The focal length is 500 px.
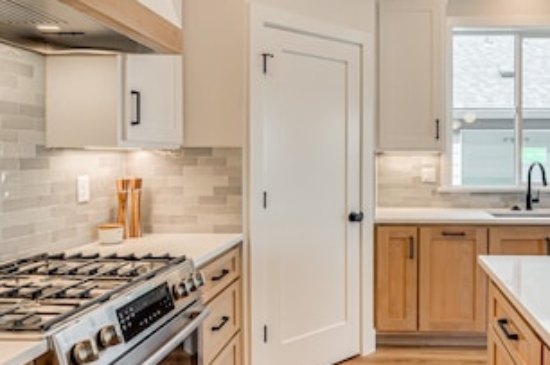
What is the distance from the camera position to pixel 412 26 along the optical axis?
3426 millimetres

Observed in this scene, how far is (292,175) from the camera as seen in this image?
111 inches

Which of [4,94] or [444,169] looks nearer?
[4,94]

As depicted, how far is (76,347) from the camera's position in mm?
1299

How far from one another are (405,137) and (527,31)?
4.64ft

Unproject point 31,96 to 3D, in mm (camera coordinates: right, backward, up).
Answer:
(-949, -2220, 357)

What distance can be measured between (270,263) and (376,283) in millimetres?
912

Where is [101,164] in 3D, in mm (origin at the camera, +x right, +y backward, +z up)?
(-825, -2684, 99)

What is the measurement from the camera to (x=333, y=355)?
3.09 m

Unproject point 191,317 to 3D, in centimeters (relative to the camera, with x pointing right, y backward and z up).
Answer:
(-28, -191, -48)

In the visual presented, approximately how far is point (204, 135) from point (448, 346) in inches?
85.5

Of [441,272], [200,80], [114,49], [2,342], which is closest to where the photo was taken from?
[2,342]

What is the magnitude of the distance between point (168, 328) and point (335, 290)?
1517 mm

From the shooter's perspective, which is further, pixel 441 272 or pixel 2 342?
pixel 441 272

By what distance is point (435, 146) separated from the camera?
11.3 feet

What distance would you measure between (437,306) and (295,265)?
109 cm

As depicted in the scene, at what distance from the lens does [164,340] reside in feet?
5.54

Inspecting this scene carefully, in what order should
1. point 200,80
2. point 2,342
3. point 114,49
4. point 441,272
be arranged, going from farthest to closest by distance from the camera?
point 441,272 > point 200,80 > point 114,49 > point 2,342

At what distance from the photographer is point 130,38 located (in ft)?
5.97

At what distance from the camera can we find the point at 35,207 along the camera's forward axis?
2.25 m

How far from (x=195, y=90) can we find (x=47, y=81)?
681 millimetres

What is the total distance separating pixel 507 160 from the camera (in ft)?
12.2

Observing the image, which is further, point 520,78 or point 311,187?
point 520,78
